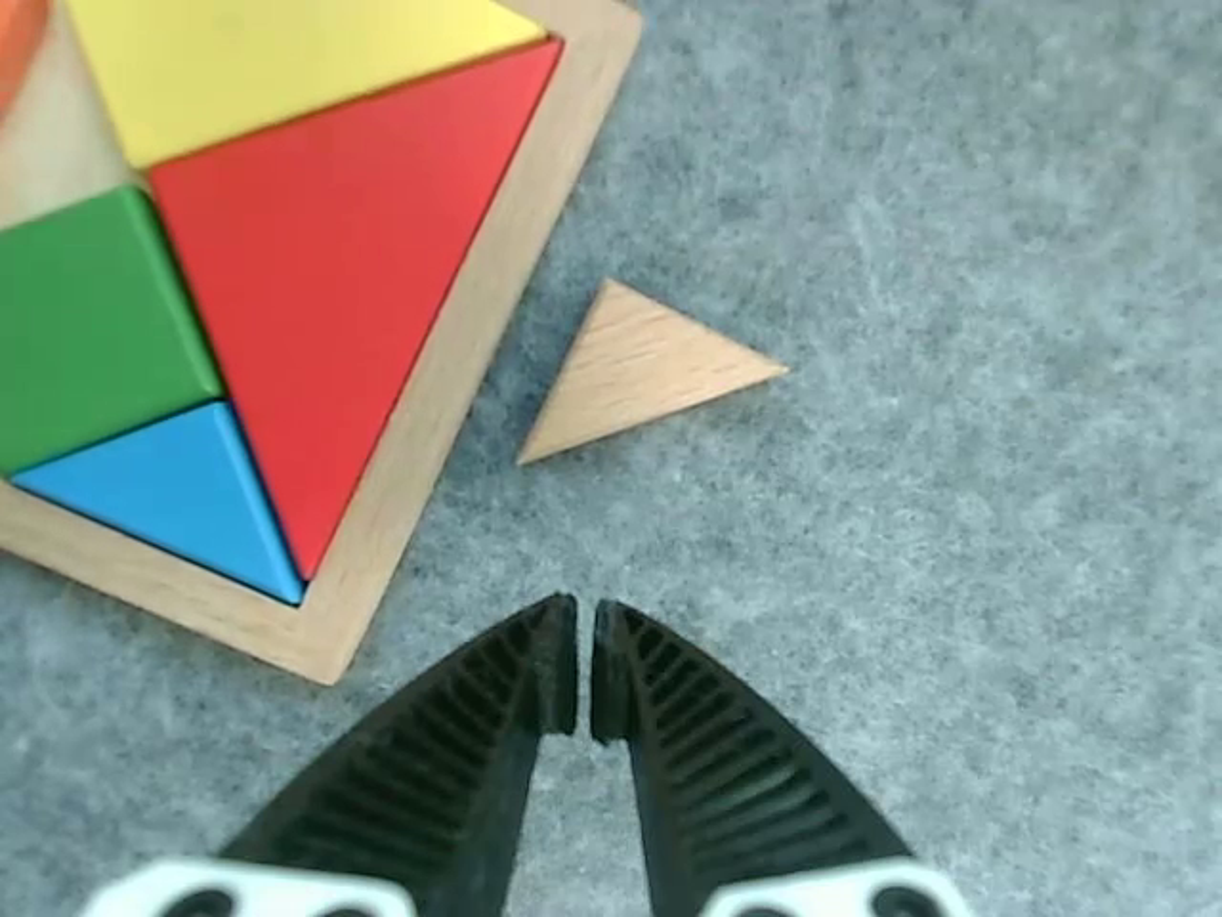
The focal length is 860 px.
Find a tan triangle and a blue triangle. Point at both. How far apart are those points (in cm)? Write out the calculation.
Tan triangle: at (642, 362), depth ≈ 14.1 cm
Blue triangle: at (176, 486), depth ≈ 13.5 cm
Difference across the image ≈ 7.5 cm
Depth difference = 14.1 - 13.5 = 0.6 cm
Distance = √(difference across the image² + depth difference²) = √(7.5² + 0.6²) = 7.5 cm
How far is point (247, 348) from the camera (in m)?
0.14
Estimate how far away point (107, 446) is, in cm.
13.3
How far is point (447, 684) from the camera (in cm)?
10.3
